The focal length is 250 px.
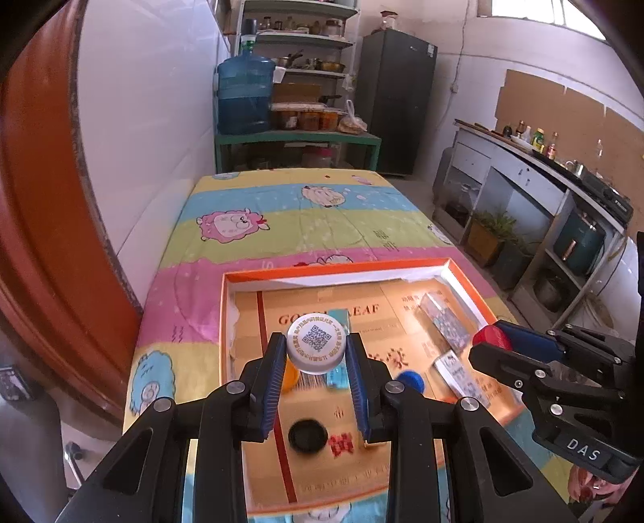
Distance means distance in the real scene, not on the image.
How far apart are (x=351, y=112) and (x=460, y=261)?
41.08 inches

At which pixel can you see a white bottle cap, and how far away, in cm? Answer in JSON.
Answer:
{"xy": [316, 346], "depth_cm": 11.6}

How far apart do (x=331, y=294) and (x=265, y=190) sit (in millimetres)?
316

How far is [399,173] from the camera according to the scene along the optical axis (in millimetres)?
2267

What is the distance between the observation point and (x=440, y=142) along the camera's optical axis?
192.2 cm

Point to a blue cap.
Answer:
[410, 380]

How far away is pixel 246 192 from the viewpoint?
0.489 m

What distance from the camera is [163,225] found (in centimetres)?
34.1

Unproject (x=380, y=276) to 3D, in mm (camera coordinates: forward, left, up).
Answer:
(308, -80, -2)

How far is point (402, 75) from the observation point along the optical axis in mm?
1539

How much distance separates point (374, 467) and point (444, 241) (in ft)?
1.295

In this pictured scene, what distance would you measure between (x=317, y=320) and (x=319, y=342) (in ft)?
0.039

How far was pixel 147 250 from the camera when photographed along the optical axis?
0.912ft

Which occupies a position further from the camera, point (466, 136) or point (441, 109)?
point (441, 109)

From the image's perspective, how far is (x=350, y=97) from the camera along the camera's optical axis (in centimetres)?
183.0

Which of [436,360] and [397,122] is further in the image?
[397,122]

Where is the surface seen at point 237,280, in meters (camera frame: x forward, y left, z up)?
(0.261, 0.087, -0.005)

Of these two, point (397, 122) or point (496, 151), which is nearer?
point (496, 151)

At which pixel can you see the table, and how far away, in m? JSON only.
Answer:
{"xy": [290, 201], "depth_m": 0.466}

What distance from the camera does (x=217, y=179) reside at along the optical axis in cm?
54.9
